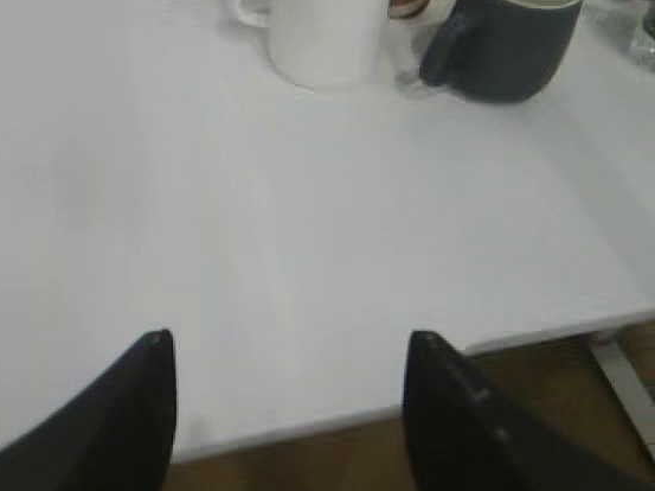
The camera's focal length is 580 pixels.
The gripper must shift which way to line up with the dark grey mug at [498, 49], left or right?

Right.

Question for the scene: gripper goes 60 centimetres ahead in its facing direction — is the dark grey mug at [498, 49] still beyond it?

No.

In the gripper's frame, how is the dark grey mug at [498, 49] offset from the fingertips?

Right by 15.2 centimetres / up by 3.4 centimetres / forward by 32.8 centimetres.

